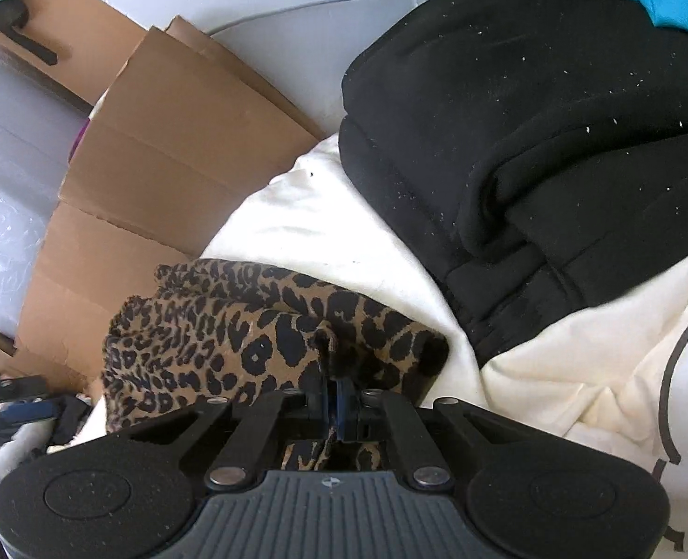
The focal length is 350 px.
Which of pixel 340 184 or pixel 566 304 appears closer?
pixel 566 304

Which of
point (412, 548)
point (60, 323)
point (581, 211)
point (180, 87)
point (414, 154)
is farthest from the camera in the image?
point (60, 323)

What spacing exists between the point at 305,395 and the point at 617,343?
0.410 feet

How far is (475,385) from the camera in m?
0.13

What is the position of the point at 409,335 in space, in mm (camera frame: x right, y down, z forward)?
(29, 25, 151)

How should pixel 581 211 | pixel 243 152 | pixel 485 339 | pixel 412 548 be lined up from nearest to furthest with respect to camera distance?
pixel 412 548
pixel 581 211
pixel 485 339
pixel 243 152

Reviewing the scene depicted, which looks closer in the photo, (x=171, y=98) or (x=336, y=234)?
(x=336, y=234)

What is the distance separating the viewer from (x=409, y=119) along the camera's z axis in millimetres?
196

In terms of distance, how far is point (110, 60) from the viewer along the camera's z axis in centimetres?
41.8

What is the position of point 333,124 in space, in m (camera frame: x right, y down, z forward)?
(-0.011, -0.182, 0.377)

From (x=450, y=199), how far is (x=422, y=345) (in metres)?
0.07

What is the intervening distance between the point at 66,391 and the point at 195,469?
968mm

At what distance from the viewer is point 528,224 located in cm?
13.0

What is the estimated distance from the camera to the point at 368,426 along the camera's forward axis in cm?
9.7

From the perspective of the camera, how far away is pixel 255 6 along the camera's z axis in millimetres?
275

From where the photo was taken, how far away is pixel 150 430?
0.07 metres

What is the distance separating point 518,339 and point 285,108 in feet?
1.09

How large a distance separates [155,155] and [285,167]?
0.15 m

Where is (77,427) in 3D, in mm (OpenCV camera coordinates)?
(-591, 320, 542)

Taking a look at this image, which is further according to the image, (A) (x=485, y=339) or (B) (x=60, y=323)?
(B) (x=60, y=323)

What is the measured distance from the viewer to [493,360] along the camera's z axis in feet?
0.45

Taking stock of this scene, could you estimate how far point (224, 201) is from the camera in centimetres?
38.4

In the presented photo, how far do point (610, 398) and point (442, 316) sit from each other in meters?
0.09
